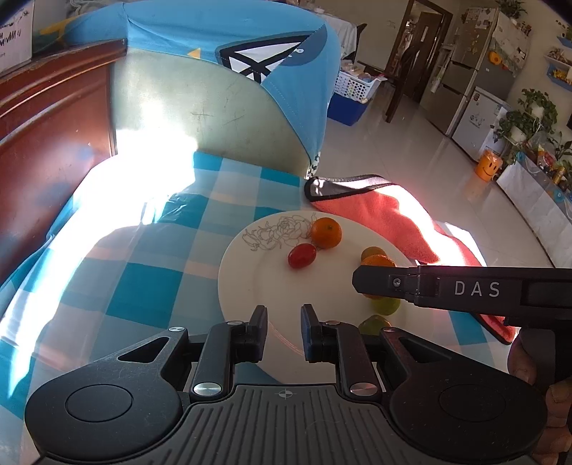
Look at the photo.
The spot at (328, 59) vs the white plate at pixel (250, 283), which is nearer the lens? The white plate at pixel (250, 283) sits closer.
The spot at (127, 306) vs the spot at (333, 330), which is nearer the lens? The spot at (333, 330) sits closer.
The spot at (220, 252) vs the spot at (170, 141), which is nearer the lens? The spot at (220, 252) sits closer.
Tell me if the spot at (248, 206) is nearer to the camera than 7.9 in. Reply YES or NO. NO
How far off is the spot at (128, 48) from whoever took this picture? About 9.4 in.
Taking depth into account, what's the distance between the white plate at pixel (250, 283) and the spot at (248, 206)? approx 4.7 in
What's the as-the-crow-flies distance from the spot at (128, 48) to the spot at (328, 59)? Straight line: 10.7 in.
